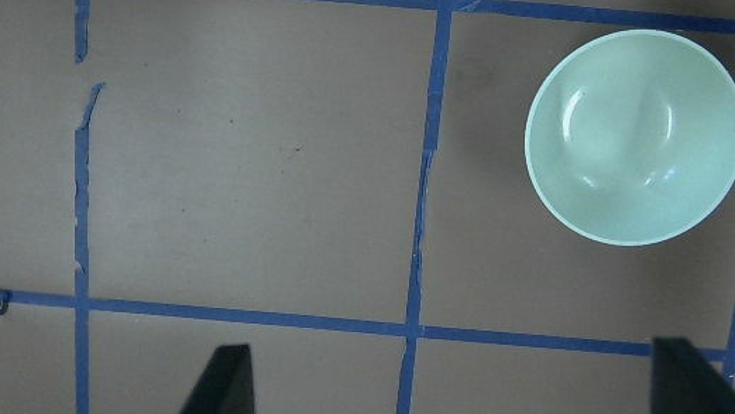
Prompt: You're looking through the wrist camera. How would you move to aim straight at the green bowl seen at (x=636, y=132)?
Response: 15.0 cm right, 1.6 cm up.

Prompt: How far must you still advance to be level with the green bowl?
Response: 29.5 cm.

